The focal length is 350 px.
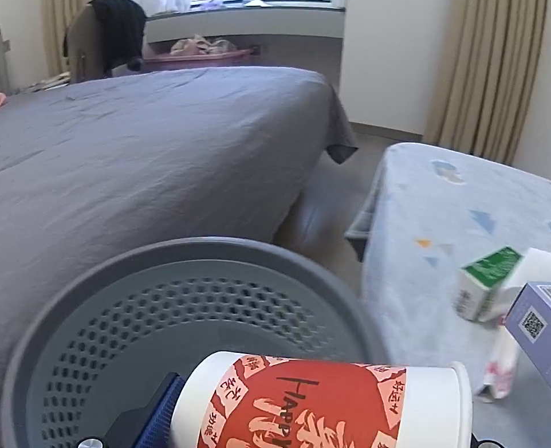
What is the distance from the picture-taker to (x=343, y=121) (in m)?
1.155

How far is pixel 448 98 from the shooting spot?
1659mm

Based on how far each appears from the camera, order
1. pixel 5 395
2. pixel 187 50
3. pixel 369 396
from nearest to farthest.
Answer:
pixel 369 396
pixel 5 395
pixel 187 50

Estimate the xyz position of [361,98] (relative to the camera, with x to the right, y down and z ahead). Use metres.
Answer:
(0.489, -0.750, 1.937)

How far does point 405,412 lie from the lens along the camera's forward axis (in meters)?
0.071

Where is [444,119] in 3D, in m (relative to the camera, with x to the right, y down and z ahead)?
(0.907, -0.612, 1.726)

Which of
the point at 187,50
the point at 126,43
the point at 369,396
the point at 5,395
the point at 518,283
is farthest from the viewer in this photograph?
the point at 187,50

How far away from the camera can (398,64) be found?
5.747 ft

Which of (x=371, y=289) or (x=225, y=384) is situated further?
(x=371, y=289)

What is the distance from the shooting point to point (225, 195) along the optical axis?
527mm

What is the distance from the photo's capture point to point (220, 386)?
0.297ft

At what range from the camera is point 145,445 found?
72 millimetres

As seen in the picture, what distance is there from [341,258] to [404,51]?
4.451ft

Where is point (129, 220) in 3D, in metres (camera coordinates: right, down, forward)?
(-0.157, -0.008, 0.358)

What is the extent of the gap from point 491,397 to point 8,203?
0.553 metres

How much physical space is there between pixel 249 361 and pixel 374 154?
184.0 centimetres

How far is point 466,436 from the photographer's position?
0.061 m

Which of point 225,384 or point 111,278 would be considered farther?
point 111,278

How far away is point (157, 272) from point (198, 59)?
2060mm

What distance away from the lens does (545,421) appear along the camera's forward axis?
0.532 feet

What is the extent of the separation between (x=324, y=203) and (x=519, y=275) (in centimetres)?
113.1

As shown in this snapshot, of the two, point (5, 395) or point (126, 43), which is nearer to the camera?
point (5, 395)

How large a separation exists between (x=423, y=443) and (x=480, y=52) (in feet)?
6.422
